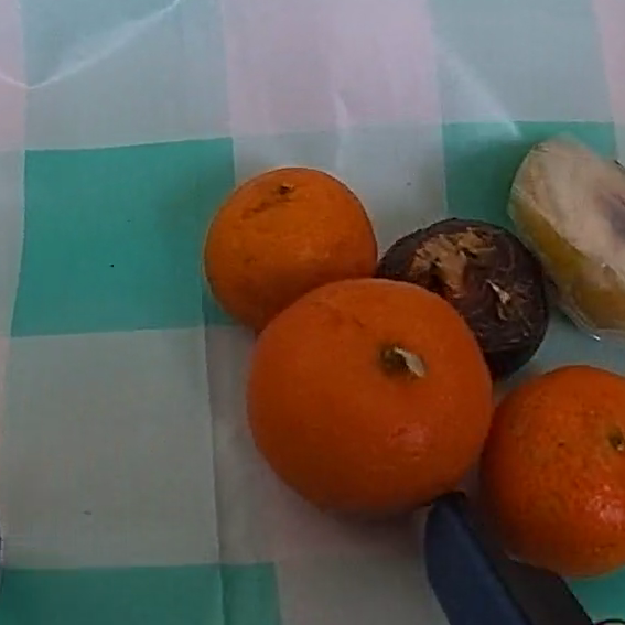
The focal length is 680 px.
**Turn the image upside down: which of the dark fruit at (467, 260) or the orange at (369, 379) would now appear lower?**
the dark fruit

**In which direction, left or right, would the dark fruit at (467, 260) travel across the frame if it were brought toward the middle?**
left

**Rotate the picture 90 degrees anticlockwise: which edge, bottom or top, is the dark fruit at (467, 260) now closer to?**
top

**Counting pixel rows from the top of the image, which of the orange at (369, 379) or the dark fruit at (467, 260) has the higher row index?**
the orange

